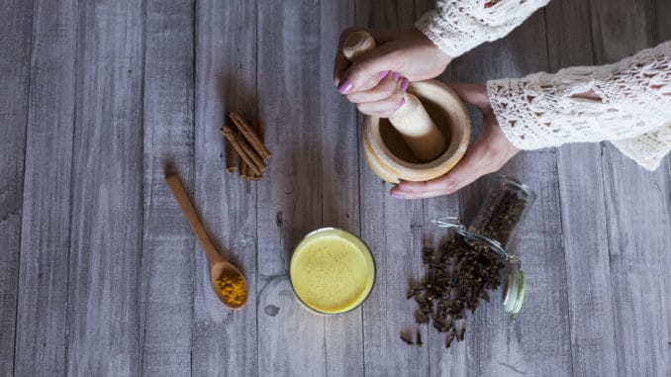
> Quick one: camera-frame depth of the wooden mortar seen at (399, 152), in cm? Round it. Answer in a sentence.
From the viewpoint of this photo, the wooden mortar seen at (399, 152) is 80 cm away.
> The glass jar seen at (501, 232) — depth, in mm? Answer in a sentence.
Measured from the camera, the glass jar seen at (501, 232) is 841 mm away.
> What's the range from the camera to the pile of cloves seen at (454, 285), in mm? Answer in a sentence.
From where the picture was taken, the pile of cloves seen at (454, 285) is about 852 mm away.
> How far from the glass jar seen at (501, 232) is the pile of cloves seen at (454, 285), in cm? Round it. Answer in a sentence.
The real-world distance between the pile of cloves seen at (454, 285) and the glass jar seen at (501, 232) is approximately 8 cm.
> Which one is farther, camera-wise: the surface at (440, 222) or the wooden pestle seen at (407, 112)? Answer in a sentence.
Measured from the camera, the farther of the surface at (440, 222) and the wooden pestle seen at (407, 112) is the surface at (440, 222).
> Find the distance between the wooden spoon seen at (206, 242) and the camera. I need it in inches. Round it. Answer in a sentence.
Relative to the camera, the wooden spoon seen at (206, 242) sits at a depth of 33 in.
